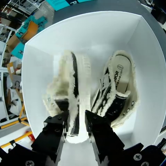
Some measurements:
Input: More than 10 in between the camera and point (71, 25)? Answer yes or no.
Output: No.
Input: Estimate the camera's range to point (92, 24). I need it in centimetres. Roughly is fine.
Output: It's 12 cm away.
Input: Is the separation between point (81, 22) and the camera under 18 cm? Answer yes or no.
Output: Yes.
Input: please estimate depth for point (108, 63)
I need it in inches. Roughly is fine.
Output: Roughly 7 in.
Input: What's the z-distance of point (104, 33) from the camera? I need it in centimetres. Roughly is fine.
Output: That's 15 cm.
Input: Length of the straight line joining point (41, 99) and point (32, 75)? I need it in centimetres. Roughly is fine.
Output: It comes to 8 cm.
